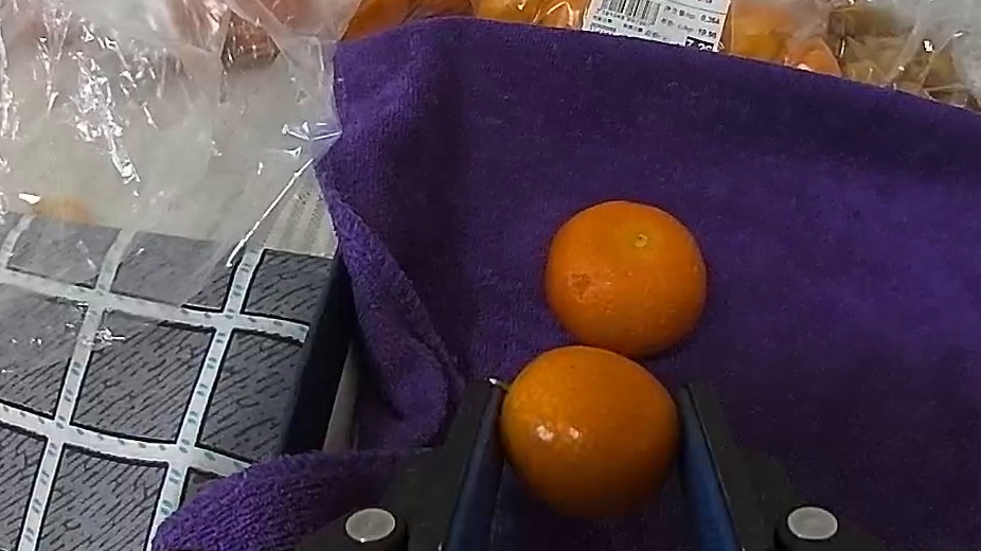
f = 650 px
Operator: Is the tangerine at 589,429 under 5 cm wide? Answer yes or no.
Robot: yes
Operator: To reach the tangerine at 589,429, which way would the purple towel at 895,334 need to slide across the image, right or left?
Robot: left
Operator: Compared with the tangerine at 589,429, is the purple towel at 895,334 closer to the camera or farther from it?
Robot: farther
